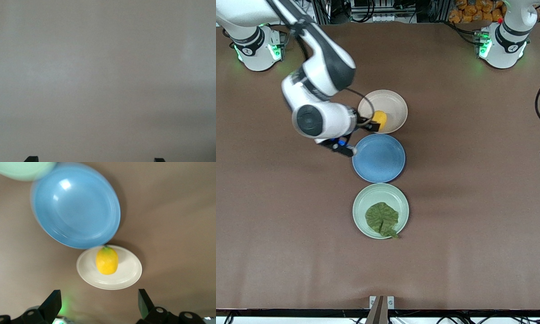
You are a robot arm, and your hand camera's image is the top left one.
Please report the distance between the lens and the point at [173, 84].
55.7cm.
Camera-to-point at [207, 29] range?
The depth is 55.1cm.
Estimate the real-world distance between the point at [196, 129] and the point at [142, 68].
That's roughly 23.7cm.
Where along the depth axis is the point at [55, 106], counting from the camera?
It's about 57.8cm away.
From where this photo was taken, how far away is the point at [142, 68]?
It's 56.2cm away.
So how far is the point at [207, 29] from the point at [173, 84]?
That's roughly 17.7cm.
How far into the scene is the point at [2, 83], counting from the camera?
About 58.7cm from the camera.
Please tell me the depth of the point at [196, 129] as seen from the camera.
55.3cm, roughly.
